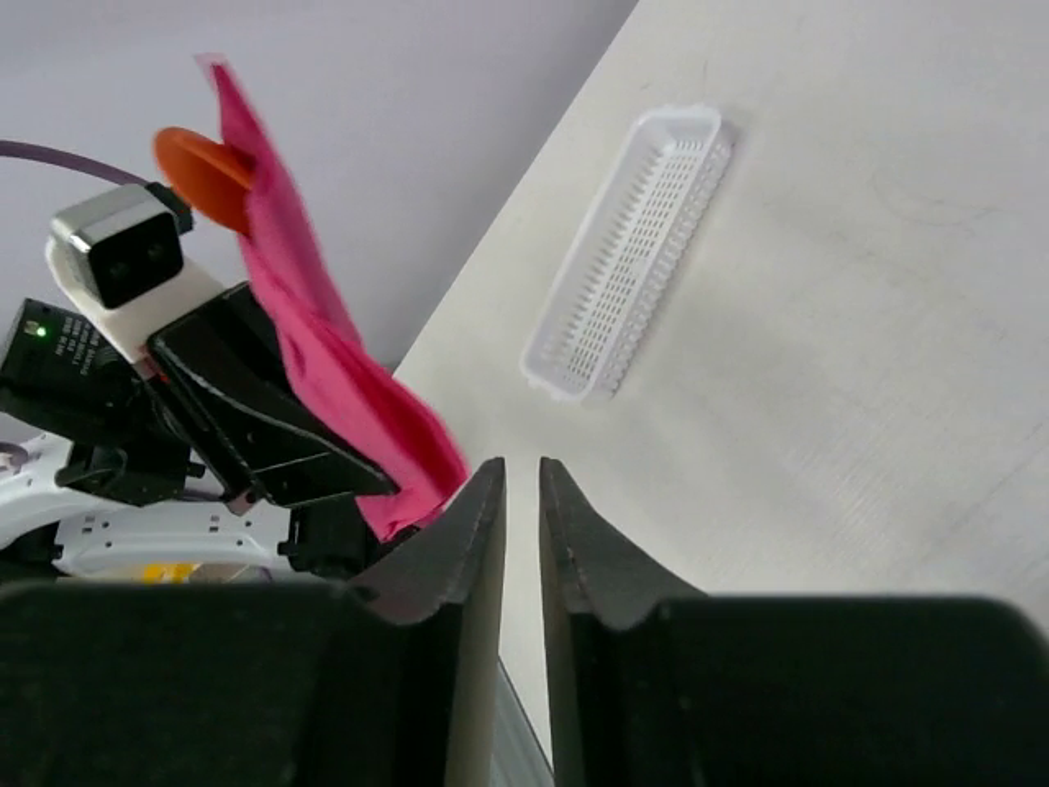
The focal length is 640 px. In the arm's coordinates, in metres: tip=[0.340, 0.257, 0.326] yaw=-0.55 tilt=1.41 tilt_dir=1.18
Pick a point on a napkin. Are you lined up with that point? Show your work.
Napkin: pixel (304, 312)
Going straight down, the gripper lands at: (930, 612)
Offset right in the image ≈ -0.086 m
Offset up in the image ≈ 0.077 m
Image right, in the arm's axes = (cos(yaw), sin(yaw)) = (cos(-0.55), sin(-0.55)) = (0.853, -0.523)
Image up, in the arm's axes = (-sin(yaw), cos(yaw)) = (0.523, 0.853)
Move = offset right × image right + offset up × image up = -0.086 × (0.853, -0.523) + 0.077 × (0.523, 0.853) = (-0.033, 0.111) m
Goal = tip + move = (0.340, 0.257) + (-0.033, 0.111) = (0.307, 0.368) m
Length of the move = √((-0.033)² + 0.111²) = 0.116 m
Lined up (within 0.02 m)? 0.116 ≥ 0.02, so no
